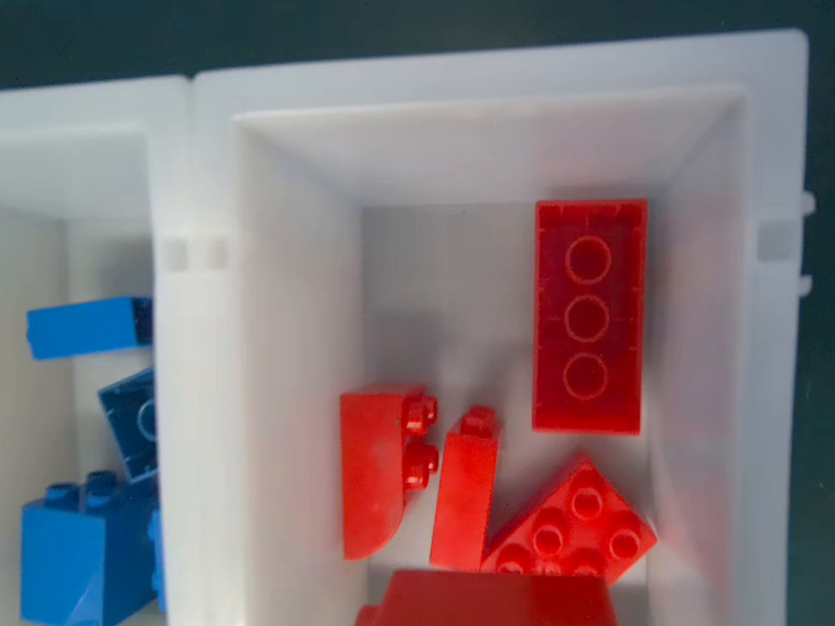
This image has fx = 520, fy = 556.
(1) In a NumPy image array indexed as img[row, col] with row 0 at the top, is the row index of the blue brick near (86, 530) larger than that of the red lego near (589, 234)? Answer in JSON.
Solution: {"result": "yes"}
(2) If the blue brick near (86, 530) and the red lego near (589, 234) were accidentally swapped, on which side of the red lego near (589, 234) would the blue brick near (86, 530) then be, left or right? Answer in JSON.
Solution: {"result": "right"}
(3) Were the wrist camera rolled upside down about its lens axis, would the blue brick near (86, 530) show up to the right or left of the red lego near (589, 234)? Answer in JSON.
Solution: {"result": "right"}
